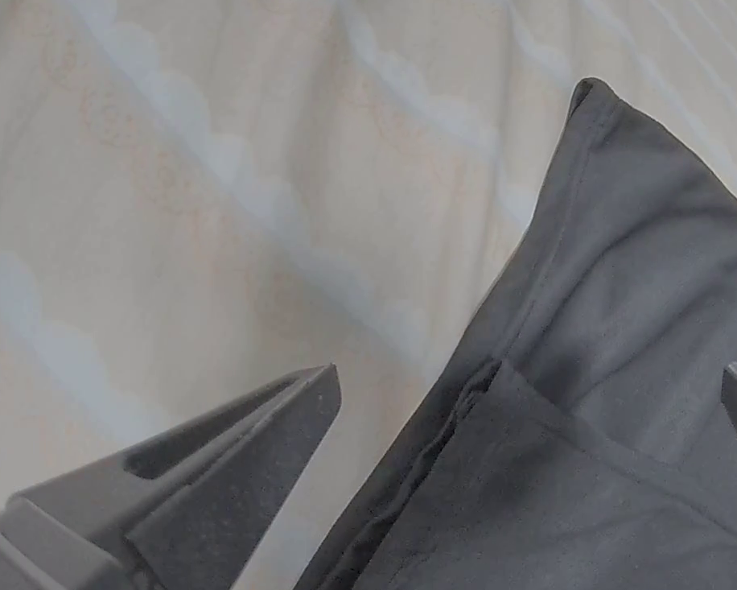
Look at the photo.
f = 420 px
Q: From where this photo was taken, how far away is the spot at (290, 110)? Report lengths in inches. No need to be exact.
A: 6 inches
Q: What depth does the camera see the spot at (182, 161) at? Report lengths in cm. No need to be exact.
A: 13 centimeters
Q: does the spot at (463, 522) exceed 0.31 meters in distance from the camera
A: nope
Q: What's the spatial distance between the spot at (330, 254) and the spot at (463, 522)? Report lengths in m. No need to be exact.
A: 0.10 meters
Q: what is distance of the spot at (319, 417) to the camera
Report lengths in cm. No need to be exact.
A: 10 centimeters
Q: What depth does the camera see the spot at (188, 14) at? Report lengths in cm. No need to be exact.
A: 13 centimeters
